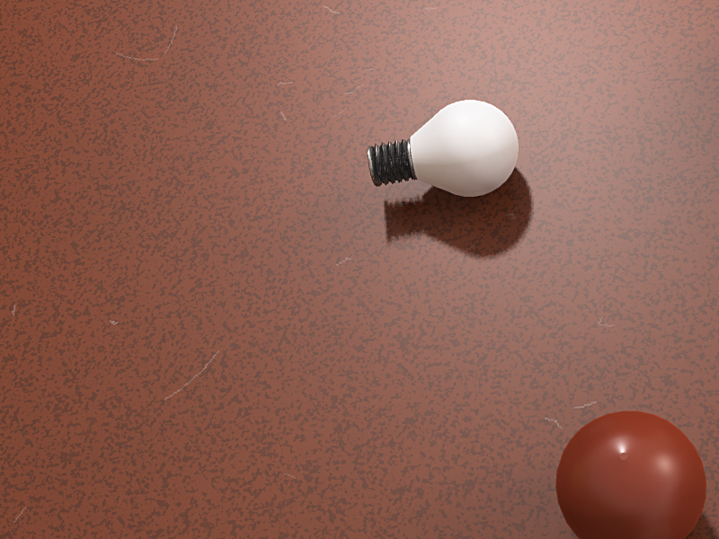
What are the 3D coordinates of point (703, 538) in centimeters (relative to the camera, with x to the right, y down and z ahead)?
(9.4, 7.4, 42.8)

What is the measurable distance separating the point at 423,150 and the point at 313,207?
0.048 metres

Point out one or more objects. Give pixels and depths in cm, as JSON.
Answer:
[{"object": "bulb", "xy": [452, 151], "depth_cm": 47.9}]

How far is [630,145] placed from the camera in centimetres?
49.7

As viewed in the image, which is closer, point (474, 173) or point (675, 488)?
point (675, 488)

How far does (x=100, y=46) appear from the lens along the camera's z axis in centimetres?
57.2

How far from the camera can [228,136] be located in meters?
0.537

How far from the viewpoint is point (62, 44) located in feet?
1.894

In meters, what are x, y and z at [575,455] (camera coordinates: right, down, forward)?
(0.057, 0.049, 0.412)

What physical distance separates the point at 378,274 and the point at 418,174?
0.112ft

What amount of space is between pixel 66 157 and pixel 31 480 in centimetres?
12.2

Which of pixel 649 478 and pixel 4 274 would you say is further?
pixel 4 274

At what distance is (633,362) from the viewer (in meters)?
0.459

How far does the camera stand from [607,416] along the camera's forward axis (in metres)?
0.418

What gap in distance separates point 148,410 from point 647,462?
0.166m

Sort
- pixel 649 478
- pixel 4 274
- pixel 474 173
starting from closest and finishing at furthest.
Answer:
pixel 649 478 → pixel 474 173 → pixel 4 274

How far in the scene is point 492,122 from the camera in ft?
1.576

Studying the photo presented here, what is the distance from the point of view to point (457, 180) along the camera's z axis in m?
0.482
